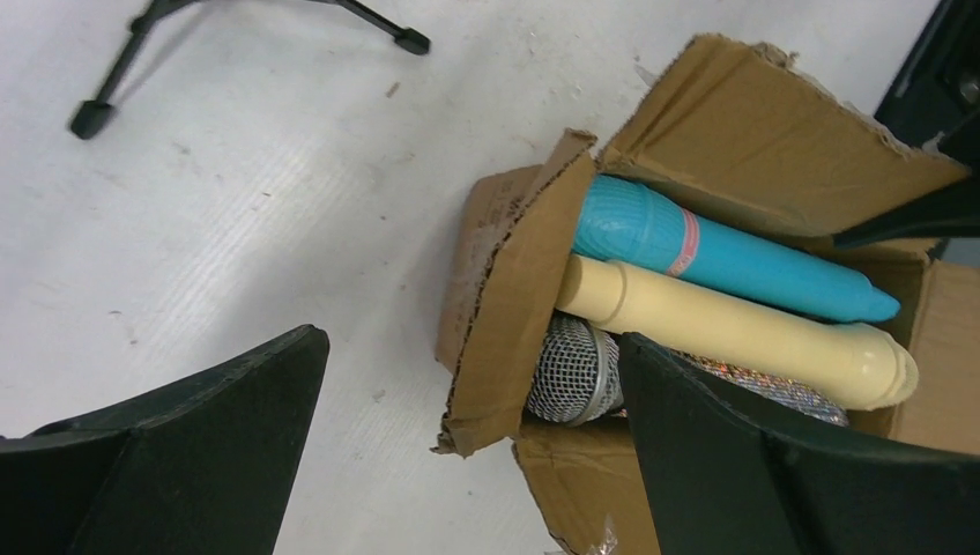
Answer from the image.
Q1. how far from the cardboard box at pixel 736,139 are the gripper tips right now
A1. About 5.1 inches

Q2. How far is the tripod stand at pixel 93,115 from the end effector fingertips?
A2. About 9.4 inches

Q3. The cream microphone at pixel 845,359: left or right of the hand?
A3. Right

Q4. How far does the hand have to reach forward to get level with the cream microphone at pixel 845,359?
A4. About 2.2 inches

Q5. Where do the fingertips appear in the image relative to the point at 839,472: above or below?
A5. Above

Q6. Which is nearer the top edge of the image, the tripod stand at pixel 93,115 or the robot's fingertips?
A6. The tripod stand at pixel 93,115

